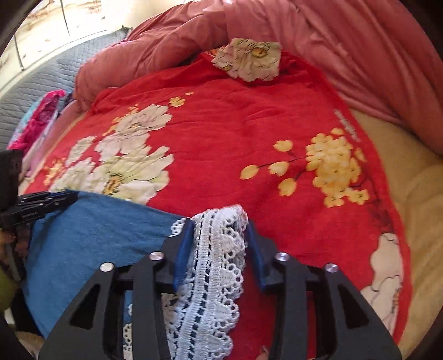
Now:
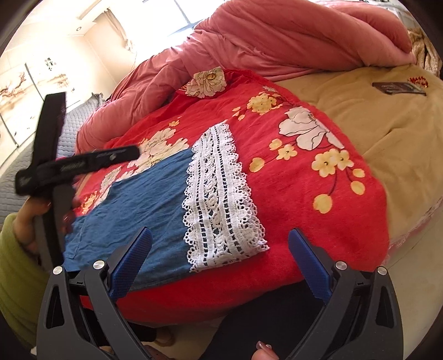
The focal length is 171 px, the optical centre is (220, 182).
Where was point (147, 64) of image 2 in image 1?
[182, 9]
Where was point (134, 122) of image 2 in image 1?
[138, 75]
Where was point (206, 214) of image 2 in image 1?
out of view
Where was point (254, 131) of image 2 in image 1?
hidden
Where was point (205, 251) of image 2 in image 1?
out of view
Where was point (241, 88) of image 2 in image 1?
[300, 92]
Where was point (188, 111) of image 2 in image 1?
[205, 89]
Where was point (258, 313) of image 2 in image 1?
out of view
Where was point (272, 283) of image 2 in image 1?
out of view
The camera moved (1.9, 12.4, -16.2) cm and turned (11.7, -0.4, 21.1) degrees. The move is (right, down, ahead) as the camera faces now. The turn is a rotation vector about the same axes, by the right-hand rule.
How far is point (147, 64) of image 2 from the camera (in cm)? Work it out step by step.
In image 1: (182, 9)
Lens distortion: too large to triangulate
Depth ≈ 62.3 cm
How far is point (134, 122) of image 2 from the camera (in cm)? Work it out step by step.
In image 1: (138, 75)
Lens distortion: too large to triangulate
Depth ≈ 63.9 cm
